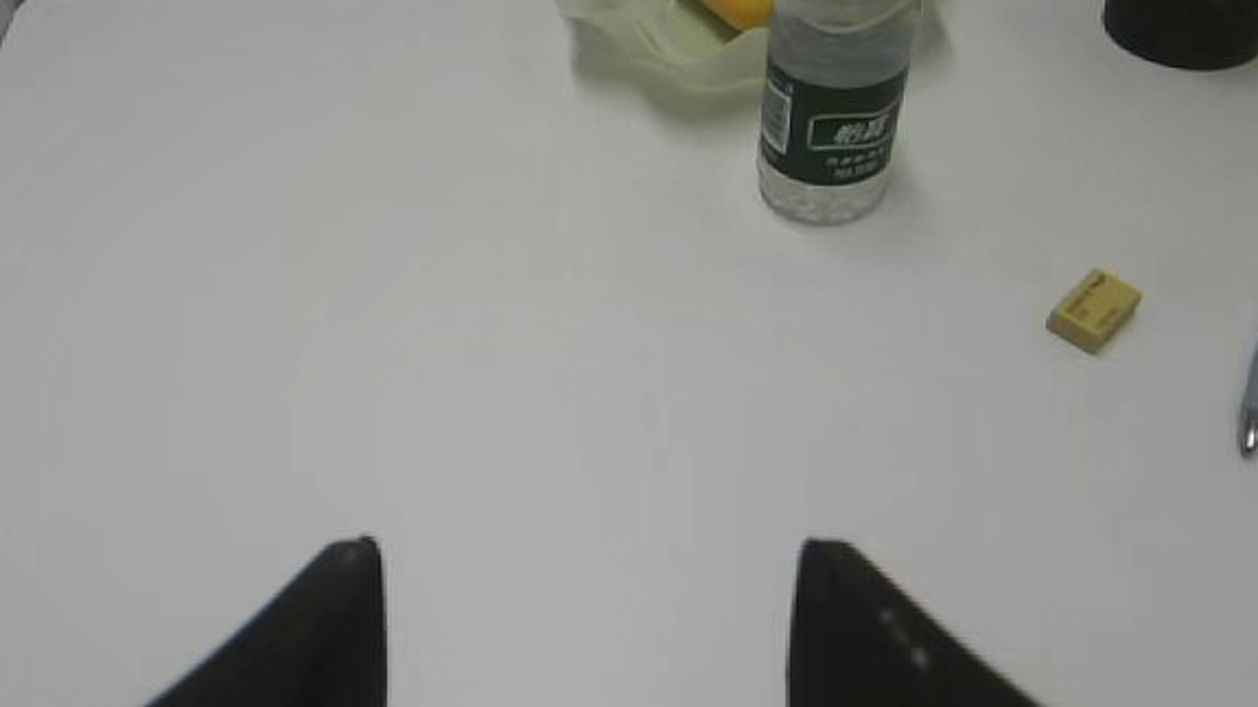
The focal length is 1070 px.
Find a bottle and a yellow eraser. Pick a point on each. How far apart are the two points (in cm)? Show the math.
Bottle: pixel (845, 22), depth: about 41.3 cm
Yellow eraser: pixel (1088, 318), depth: about 42.6 cm
Gap in the image plane: about 15.0 cm
Depth gap = 42.6 - 41.3 = 1.3 cm
Distance = sqrt(gap in the image plane^2 + depth gap^2) = sqrt(15.0^2 + 1.3^2) = 15.1 cm
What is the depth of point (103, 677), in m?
0.37
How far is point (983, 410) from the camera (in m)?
0.41
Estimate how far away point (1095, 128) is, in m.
0.52
